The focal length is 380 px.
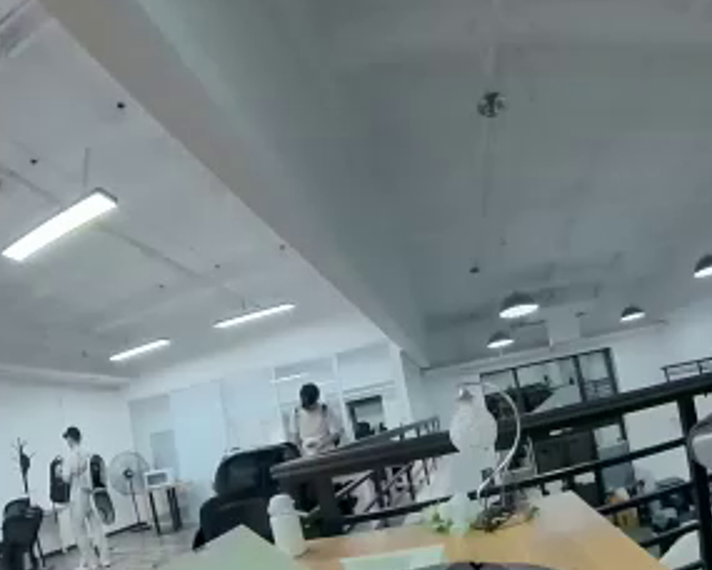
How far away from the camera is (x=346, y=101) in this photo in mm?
3080

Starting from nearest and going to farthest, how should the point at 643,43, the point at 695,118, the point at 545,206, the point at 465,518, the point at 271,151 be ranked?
1. the point at 465,518
2. the point at 271,151
3. the point at 643,43
4. the point at 695,118
5. the point at 545,206

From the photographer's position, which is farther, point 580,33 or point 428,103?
point 428,103

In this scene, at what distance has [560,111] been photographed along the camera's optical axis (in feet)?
10.125

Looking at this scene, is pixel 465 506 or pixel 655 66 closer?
pixel 465 506

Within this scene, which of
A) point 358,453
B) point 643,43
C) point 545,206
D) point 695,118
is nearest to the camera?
point 358,453

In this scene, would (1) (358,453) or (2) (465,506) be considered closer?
(2) (465,506)

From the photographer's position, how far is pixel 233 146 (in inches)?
60.15

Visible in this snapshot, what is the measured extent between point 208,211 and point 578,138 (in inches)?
157.67

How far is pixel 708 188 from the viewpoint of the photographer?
11.814 feet

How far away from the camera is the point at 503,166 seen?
12.382ft

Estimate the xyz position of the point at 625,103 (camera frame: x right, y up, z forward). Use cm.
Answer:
(232.0, 186.0, 288.0)

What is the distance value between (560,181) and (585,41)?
1.739 metres

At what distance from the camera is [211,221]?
4.680 m

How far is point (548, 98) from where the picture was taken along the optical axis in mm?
2988

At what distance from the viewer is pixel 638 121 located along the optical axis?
9.932 feet

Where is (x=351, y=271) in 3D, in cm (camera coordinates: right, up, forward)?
(-3.8, 10.1, 287.7)

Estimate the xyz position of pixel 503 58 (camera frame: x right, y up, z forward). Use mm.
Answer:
(1012, 1828, 2711)

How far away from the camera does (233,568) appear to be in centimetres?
64.6

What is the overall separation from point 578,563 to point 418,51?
10.296 ft

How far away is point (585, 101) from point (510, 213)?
1.712 m

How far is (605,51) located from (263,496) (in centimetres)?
375.1

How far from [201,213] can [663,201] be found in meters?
5.707
